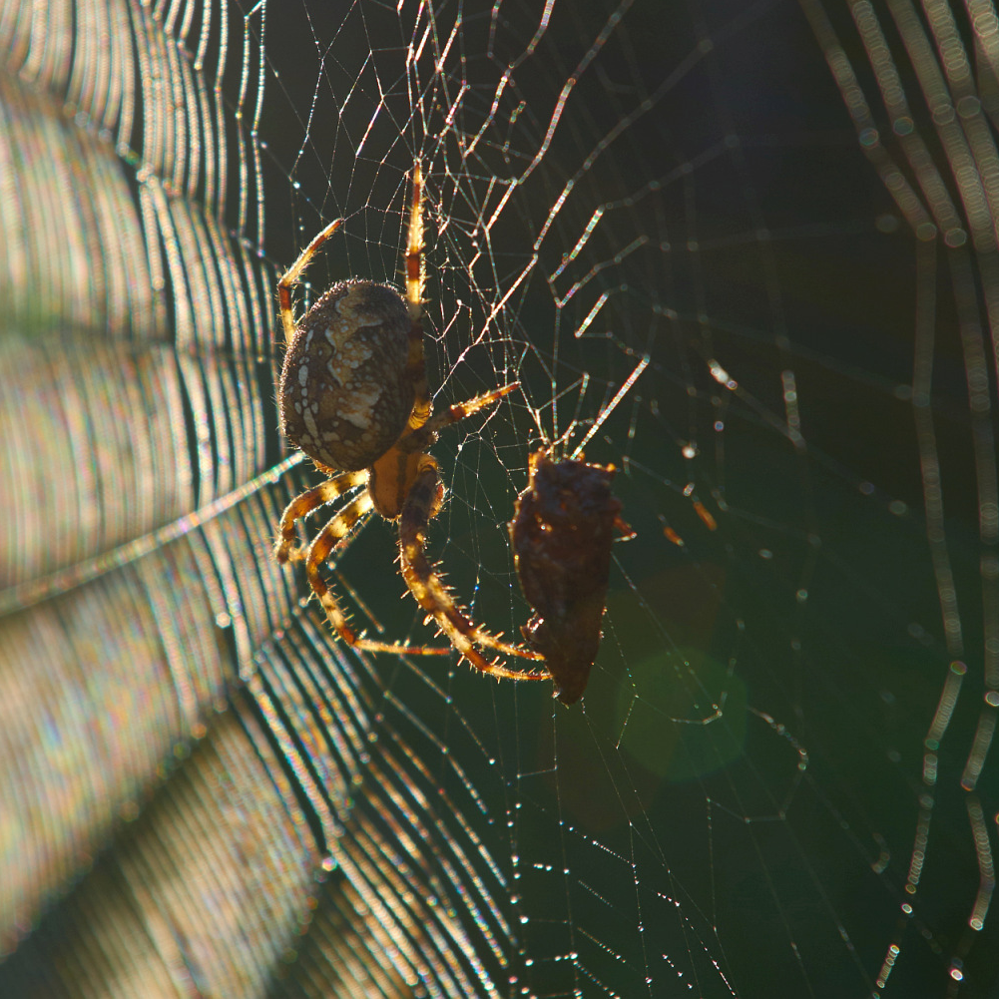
Question: What is the distance between the camera and the silk-wrapped insect?
Answer: 2.2 inches or so.

Question: From where this photo was taken, how far away is the brown garden spider seen at 371,438?
Answer: I'd estimate 2.9 inches.

Question: Checking: how far is the surface at 405,326 from my camera right now?
Answer: The surface at 405,326 sits about 2.8 inches away.

Question: distance from camera to the surface at 198,221?
Answer: I'd say 3.5 inches.

Question: Looking at this photo, what's the depth of the surface at 98,349?
Answer: 3.3 inches.

Question: What's the depth to the surface at 406,488?
Answer: That's 3.2 inches.

Question: How far off is the surface at 198,221 from the silk-wrapped insect seen at 567,563?
Answer: The distance is about 1.9 inches.

